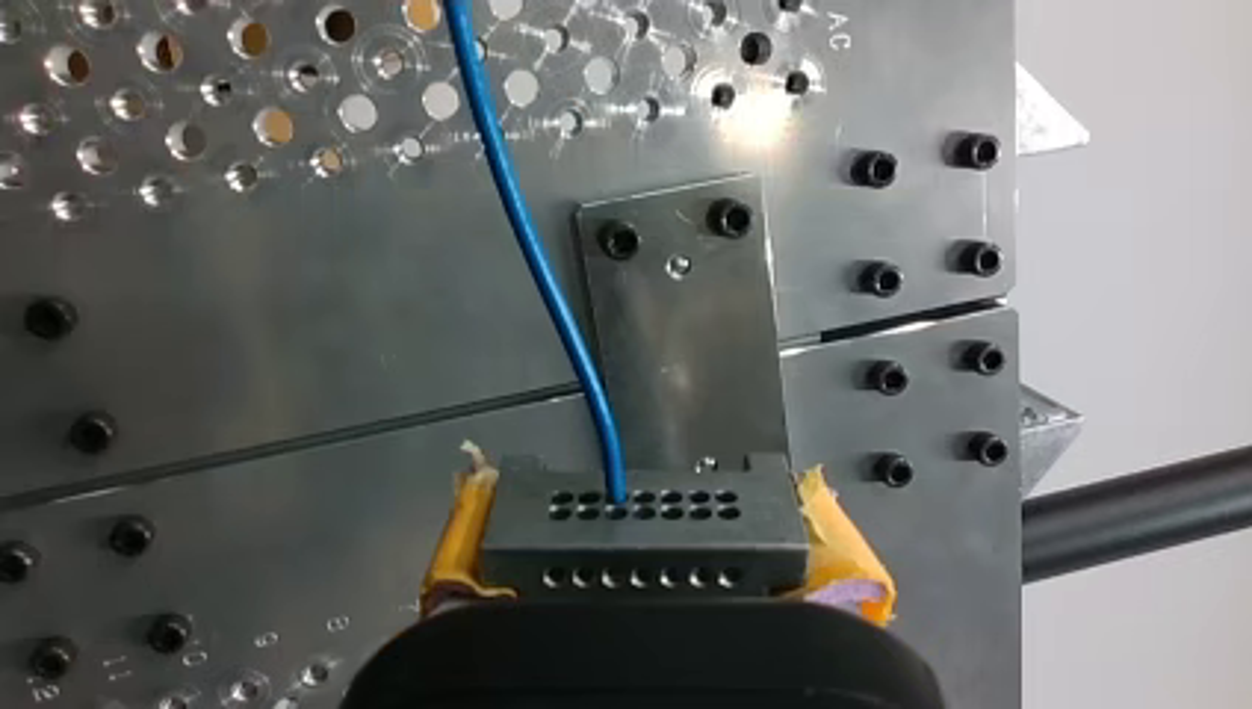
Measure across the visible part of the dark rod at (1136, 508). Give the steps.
True size ≈ 2.8 cm
Edges: (1128, 475), (1147, 550)
Size in pixels = sqrt((1147 - 1128)^2 + (550 - 475)^2) = 77 px
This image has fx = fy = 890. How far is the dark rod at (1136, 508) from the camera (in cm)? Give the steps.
Depth = focal length * true size / size in pixels = 890 * 2.8 / 77 = 32.4 cm
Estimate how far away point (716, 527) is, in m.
0.11
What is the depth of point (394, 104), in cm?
21.5
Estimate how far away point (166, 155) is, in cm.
21.0
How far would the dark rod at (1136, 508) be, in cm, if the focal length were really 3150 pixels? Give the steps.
Depth = focal length * true size / size in pixels = 3150 * 2.8 / 77 = 114.5 cm
